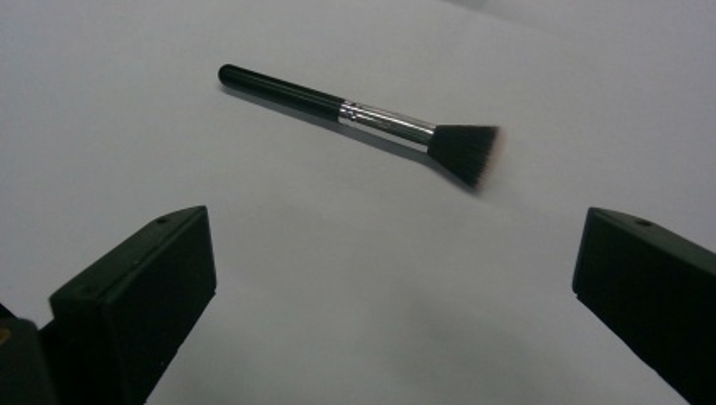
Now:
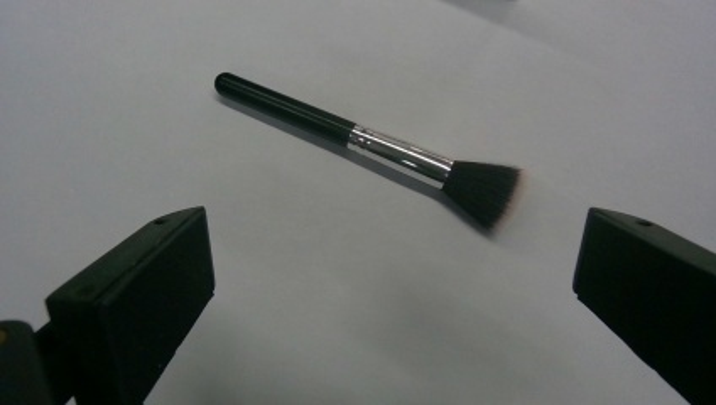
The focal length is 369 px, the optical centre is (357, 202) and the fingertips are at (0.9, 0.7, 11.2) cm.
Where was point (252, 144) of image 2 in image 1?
[253, 126]
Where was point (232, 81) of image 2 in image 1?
[235, 72]
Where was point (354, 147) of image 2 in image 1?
[345, 120]
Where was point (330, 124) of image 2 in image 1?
[322, 101]
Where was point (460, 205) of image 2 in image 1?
[444, 165]
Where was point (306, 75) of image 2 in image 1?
[302, 63]
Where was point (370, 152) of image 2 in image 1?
[360, 124]
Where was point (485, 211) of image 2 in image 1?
[468, 168]
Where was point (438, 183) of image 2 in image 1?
[422, 146]
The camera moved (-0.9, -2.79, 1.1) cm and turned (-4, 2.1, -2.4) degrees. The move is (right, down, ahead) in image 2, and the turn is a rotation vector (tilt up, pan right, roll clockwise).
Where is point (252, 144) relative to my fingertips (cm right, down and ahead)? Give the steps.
Match in image 1: (253, 126)
Lens distortion: small
Without the rotation = (253, 126) rotated by (4, -2.1, 2.4) degrees = (240, 93)
Shift in y = 93 - 144 = -51 px
Pixels from centre = 93 - 202 = -109 px
Depth = (focal length × move down - pixels from centre × move ahead) / shift = (369 × (-2.79) - (-109) × 1.1) / (-51) = (-1029.51 - (-119.9)) / (-51) = -909.61 / (-51) = 17.8 cm
Right of the camera = (x - centre x) × depth / focal length = (252 - 357) × 17.8 / 369 = -5.1 cm
Down from the camera = (y - centre y) × depth / focal length = (144 - 202) × 17.8 / 369 = -2.8 cm
Offset = (right, down, depth) - fingertips = (-5.1, -2.8, 17.8) - (0.9, 0.7, 11.2) = (-6.0, -3.5, 6.6) cm
Between the fingers? no
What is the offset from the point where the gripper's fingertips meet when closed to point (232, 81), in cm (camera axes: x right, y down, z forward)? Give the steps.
Match in image 1: (235, 72)
Lens distortion: small
Without the rotation = (235, 72) rotated by (4, -2.1, 2.4) degrees = (222, 35)
Shift in y = 35 - 81 = -46 px
Pixels from centre = 35 - 202 = -167 px
Depth = (focal length × move down - pixels from centre × move ahead) / shift = (369 × (-2.79) - (-167) × 1.1) / (-46) = (-1029.51 - (-183.7)) / (-46) = -845.81 / (-46) = 18.4 cm
Right of the camera = (x - centre x) × depth / focal length = (232 - 357) × 18.4 / 369 = -6.2 cm
Down from the camera = (y - centre y) × depth / focal length = (81 - 202) × 18.4 / 369 = -6.0 cm
Offset = (right, down, depth) - fingertips = (-6.2, -6.0, 18.4) - (0.9, 0.7, 11.2) = (-7.1, -6.7, 7.2) cm
Between the fingers? no
